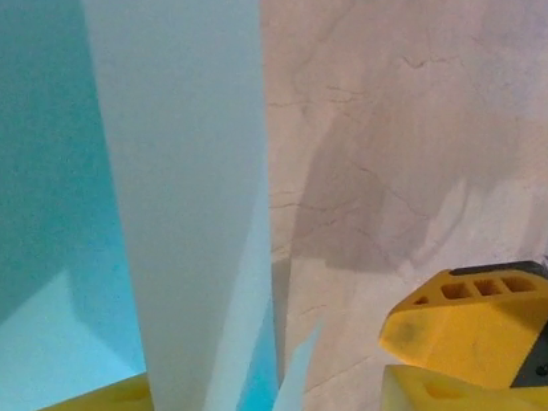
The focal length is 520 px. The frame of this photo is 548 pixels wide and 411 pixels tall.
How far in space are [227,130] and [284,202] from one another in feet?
0.129

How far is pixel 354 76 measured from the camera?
0.628 ft

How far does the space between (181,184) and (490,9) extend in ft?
0.779

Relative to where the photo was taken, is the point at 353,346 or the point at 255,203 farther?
the point at 353,346

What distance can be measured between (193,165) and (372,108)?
9.6 cm

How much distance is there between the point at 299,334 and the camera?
20.3 cm

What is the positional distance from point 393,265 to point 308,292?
75mm

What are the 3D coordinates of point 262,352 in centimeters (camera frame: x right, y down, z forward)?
(-0.4, 5.1, 18.0)

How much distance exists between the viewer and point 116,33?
0.367 ft

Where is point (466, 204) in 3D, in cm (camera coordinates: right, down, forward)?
(12.4, 0.0, 33.3)

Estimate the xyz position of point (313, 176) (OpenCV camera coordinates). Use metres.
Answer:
(0.014, -0.010, 0.186)

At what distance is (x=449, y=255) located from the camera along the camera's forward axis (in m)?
0.328

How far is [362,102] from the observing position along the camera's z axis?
0.660 ft

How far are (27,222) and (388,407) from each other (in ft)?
0.258

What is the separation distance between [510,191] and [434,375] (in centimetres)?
37.7

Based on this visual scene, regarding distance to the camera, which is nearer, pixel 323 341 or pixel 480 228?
pixel 323 341

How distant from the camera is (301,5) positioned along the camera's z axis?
159 millimetres

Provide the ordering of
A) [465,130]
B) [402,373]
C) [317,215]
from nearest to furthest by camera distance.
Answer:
1. [402,373]
2. [317,215]
3. [465,130]

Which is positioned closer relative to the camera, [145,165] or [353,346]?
[145,165]

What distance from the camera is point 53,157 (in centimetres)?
10.8

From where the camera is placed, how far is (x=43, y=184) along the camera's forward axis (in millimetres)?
107

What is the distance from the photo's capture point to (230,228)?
0.154 meters

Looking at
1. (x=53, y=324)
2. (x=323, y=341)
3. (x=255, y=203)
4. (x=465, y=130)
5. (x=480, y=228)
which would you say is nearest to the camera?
(x=53, y=324)
